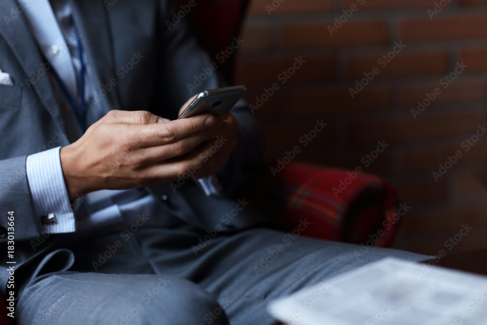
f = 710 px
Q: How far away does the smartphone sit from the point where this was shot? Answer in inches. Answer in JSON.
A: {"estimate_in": 28.3}
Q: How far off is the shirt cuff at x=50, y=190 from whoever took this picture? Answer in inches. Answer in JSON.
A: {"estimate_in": 30.3}
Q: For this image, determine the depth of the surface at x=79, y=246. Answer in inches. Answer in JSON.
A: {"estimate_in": 33.1}
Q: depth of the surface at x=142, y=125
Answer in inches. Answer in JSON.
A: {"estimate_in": 29.0}
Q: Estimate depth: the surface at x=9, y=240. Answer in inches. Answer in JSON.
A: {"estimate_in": 30.0}
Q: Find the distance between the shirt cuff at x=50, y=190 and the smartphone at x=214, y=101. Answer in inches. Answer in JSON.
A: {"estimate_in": 8.2}
